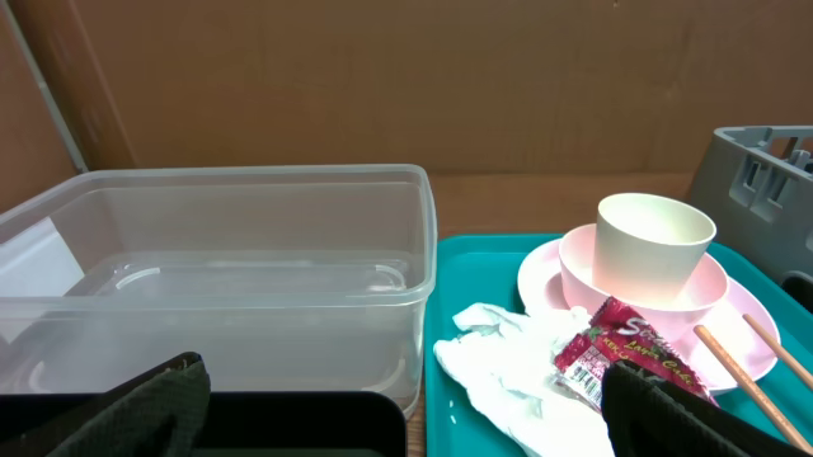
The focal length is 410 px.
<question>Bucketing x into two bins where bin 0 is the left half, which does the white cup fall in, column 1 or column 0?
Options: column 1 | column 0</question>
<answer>column 1</answer>
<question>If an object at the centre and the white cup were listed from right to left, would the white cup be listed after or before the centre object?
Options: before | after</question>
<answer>before</answer>
